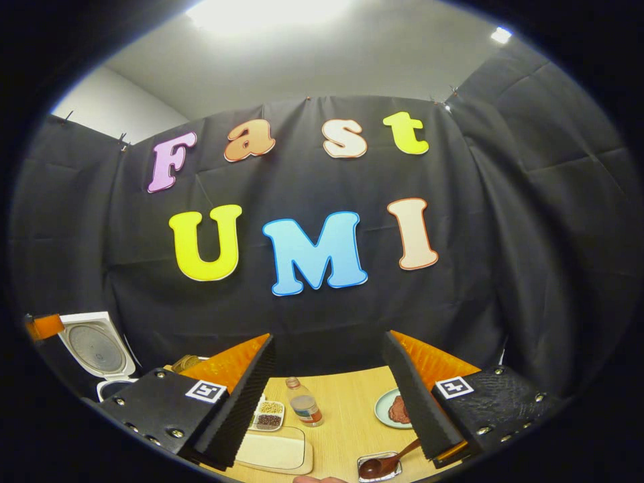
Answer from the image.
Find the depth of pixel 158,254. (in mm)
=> around 716 mm
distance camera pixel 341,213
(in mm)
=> around 787 mm
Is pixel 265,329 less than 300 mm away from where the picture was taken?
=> no
